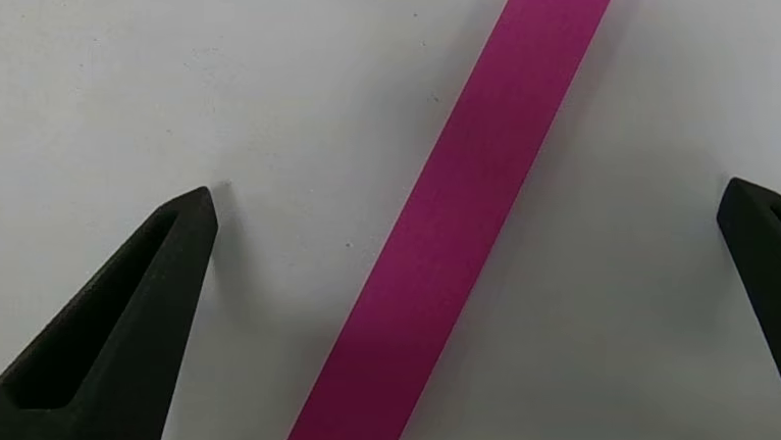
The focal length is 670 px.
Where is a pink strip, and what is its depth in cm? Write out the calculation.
Location: (413, 296)
Edges: (400, 215), (487, 258)
Apparent span = sqrt((487 - 400)^2 + (258 - 215)^2) = 97 px
True span ≈ 1.8 cm
Depth = focal length * true span / apparent span = 670 * 1.8 / 97 = 12.4 cm
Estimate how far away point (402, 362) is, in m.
0.12
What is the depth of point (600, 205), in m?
0.13
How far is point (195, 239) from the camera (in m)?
0.12
